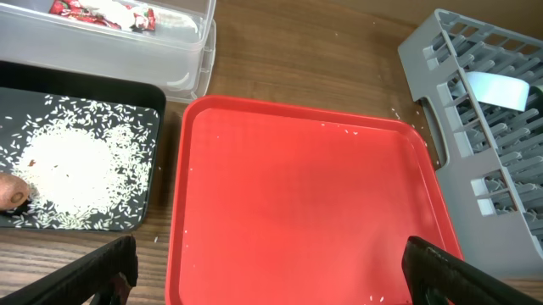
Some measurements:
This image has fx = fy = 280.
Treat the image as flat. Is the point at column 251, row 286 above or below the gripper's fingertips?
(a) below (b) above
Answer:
(a)
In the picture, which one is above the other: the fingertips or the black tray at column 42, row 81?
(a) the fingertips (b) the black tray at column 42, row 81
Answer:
(b)
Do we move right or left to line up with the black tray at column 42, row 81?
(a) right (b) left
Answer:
(b)
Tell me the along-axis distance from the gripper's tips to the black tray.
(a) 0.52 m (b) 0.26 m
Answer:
(b)
